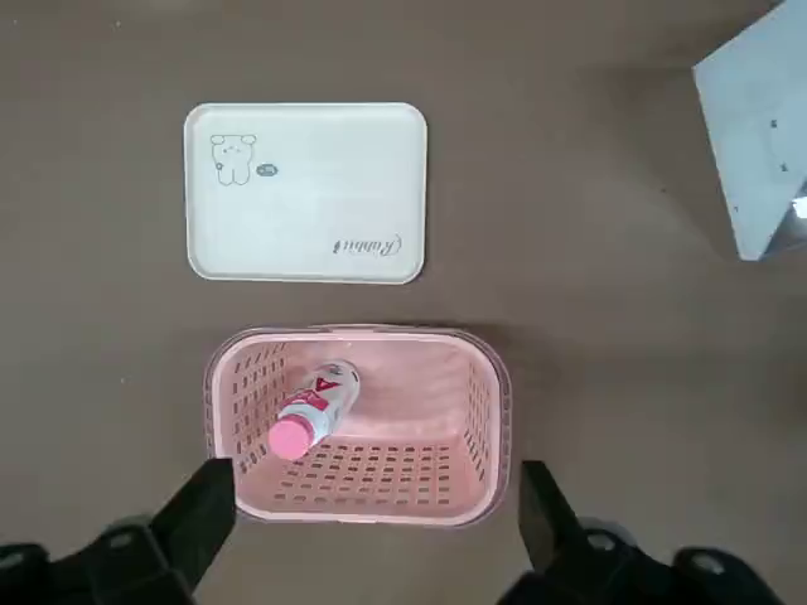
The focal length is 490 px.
The pink basket at pixel (419, 454) measures 20.0 cm across.
From the camera's viewpoint, the farther of the bottle at pixel (309, 415) and the pink basket at pixel (419, 454) is the pink basket.
Measured along its longest side, the pink basket at pixel (419, 454) is about 30.0 cm.
